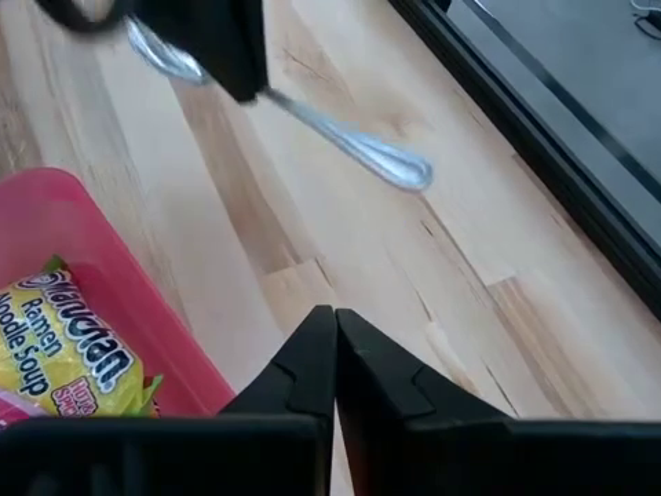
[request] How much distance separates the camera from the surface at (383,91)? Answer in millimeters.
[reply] 363mm
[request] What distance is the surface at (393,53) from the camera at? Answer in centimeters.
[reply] 39.1cm
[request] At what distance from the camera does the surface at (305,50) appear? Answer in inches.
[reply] 14.6in
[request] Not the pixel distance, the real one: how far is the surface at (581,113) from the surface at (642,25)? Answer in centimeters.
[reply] 89.3cm
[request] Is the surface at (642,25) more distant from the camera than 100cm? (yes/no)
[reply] yes
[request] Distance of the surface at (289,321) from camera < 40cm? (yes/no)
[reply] yes
